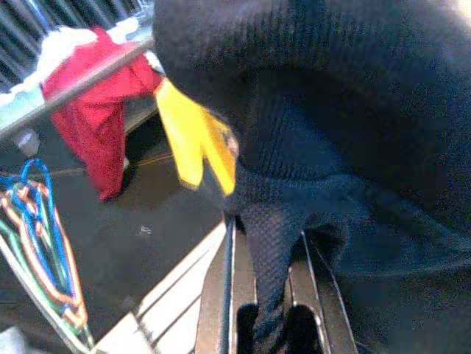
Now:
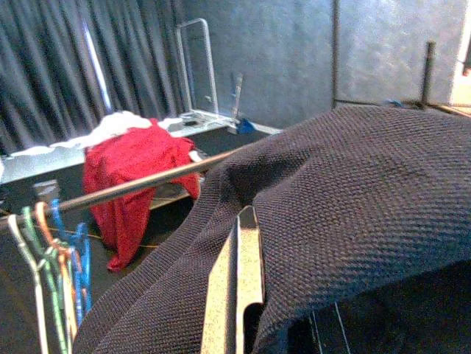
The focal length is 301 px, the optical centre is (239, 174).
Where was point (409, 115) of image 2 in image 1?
out of view
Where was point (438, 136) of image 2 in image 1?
out of view
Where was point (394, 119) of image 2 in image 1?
out of view
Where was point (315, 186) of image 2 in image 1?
moved
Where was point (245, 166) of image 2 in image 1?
moved
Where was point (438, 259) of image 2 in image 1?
on the gripper
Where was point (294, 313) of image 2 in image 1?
on the gripper
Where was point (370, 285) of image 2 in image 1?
on the gripper
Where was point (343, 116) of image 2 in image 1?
out of view
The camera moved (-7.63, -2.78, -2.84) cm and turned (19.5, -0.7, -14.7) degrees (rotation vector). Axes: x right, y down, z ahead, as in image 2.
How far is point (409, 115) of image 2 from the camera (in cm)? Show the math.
Match in image 1: out of view, so can't triangulate
Depth by eye ~ 9.4 cm
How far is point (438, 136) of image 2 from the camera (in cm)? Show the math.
Match in image 1: out of view, so can't triangulate
Depth by eye ~ 8.2 cm
